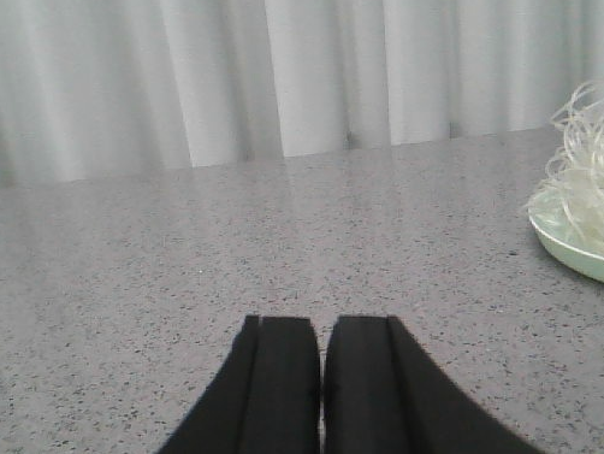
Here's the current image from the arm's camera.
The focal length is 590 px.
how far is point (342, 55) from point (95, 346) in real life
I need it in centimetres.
around 48.5 centimetres
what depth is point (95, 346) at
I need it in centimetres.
around 34.7 centimetres
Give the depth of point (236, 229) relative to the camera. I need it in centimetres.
around 50.3 centimetres
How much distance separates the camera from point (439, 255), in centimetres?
around 39.2 centimetres
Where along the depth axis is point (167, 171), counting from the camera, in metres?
around 0.740 metres
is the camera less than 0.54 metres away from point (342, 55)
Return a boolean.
false
